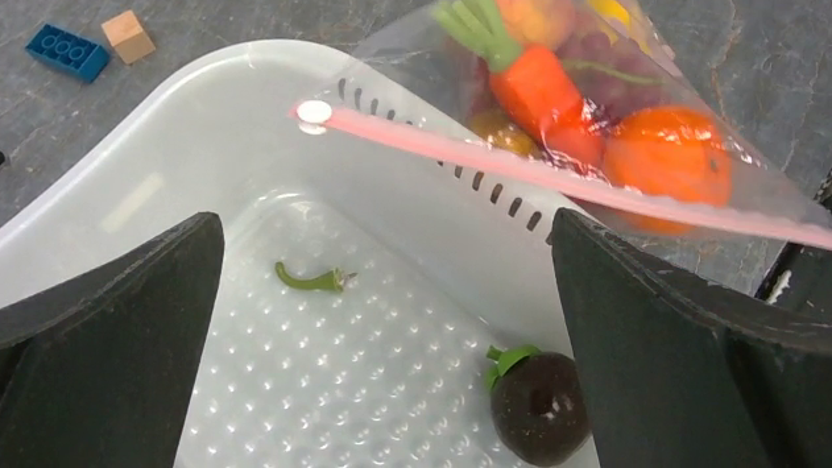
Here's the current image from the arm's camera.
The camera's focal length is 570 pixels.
Operator: How far in front of the tool tip does the orange carrot sit along the tool axis, ignoring sideways offset? A rough figure will do.
Robot: About 0.15 m
Operator: Left of the end effector or right of it, where's the orange carrot?
Robot: Right
